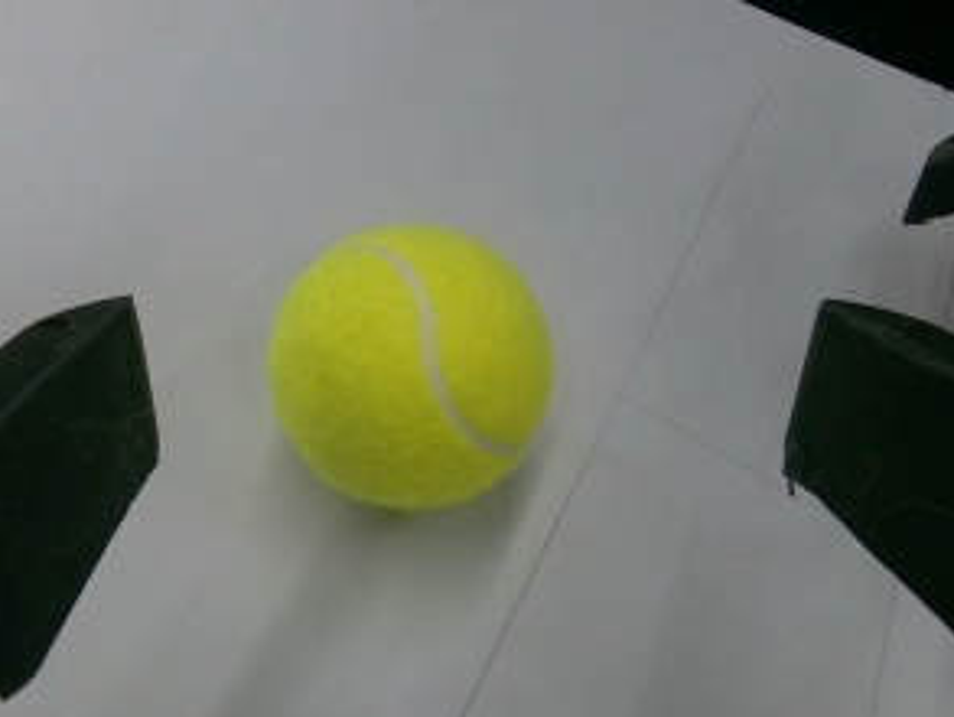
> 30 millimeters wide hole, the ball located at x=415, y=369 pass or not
no
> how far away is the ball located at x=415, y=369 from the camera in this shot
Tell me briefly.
About 139 millimeters from the camera.
